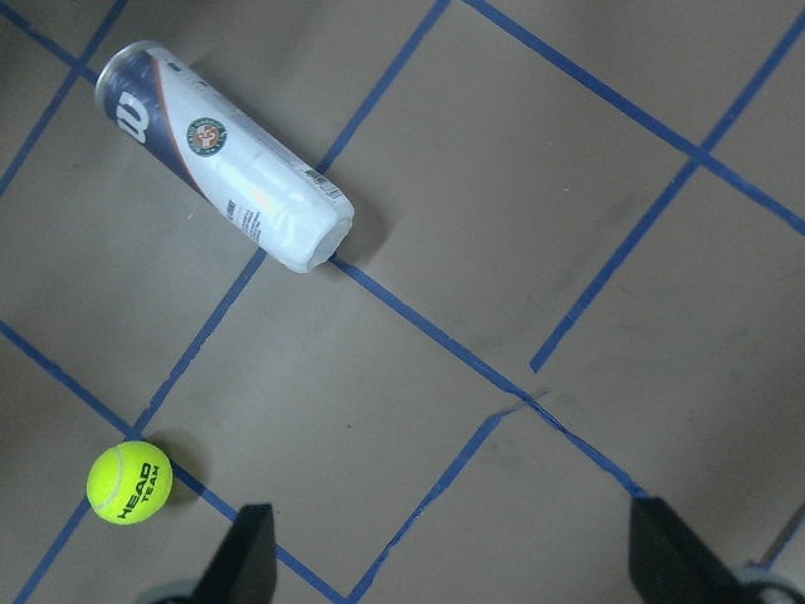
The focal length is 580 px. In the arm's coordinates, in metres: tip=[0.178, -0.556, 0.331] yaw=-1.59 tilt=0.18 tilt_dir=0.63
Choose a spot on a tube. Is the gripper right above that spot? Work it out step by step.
Tube: at (227, 170)
Where the gripper would land: (467, 387)
Offset right in the image ≈ -0.170 m
Offset up in the image ≈ 0.170 m
Image right, in the arm's axes = (cos(yaw), sin(yaw)) = (cos(-1.59), sin(-1.59)) = (-0.019, -1.000)
Image up, in the arm's axes = (-sin(yaw), cos(yaw)) = (1.000, -0.019)
Move = offset right × image right + offset up × image up = -0.170 × (-0.019, -1.000) + 0.170 × (1.000, -0.019) = (0.173, 0.167) m
Target = tip + move = (0.178, -0.556) + (0.173, 0.167) = (0.351, -0.389) m
Length of the move = √(0.173² + 0.167²) = 0.240 m
Lined up (within 0.02 m)? 0.240 ≥ 0.02, so no
